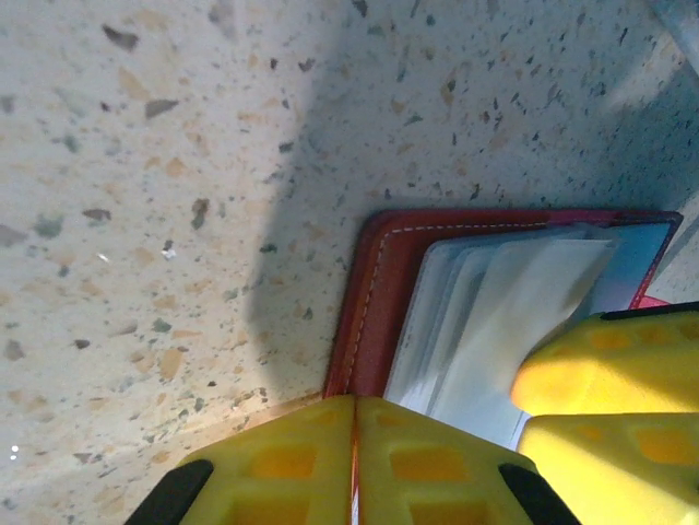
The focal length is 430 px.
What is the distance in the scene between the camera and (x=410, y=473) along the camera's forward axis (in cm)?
7.1

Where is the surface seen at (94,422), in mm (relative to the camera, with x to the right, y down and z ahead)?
(-38, 24, 62)

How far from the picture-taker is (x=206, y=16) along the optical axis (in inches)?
1.88

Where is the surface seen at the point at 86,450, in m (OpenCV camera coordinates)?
(-0.040, 0.028, 0.063)

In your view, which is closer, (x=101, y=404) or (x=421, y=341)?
(x=101, y=404)

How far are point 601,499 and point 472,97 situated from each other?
8.7 centimetres

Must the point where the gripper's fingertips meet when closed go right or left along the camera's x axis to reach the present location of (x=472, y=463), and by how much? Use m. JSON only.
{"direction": "right", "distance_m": 0.017}

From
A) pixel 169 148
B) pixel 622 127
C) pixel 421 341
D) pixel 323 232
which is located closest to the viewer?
pixel 169 148

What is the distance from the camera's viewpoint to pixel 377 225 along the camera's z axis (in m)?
0.076

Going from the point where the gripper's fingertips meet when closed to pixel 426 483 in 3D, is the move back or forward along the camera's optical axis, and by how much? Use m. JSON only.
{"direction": "back", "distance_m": 0.035}

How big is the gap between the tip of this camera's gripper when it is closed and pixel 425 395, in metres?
0.020

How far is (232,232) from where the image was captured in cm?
6.2

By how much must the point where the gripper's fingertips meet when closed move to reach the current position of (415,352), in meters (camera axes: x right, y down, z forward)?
(0.013, -0.014, 0.001)

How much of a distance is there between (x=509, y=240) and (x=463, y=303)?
18mm

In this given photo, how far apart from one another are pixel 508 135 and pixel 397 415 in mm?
61

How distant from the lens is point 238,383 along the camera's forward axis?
0.248ft

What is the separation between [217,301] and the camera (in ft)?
0.215

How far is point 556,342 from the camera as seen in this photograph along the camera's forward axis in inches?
5.12

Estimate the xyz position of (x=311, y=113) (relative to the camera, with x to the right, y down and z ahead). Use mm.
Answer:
(-5, -21, 61)

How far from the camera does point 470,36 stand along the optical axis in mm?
71

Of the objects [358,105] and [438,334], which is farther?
[438,334]

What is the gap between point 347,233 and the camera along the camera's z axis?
0.246ft

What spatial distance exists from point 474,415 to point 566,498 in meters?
0.031

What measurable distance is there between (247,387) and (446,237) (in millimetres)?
48

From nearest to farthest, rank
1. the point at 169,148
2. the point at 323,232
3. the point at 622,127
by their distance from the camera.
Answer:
the point at 169,148
the point at 323,232
the point at 622,127

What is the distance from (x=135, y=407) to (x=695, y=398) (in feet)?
0.448

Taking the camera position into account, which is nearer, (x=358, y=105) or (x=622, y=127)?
(x=358, y=105)
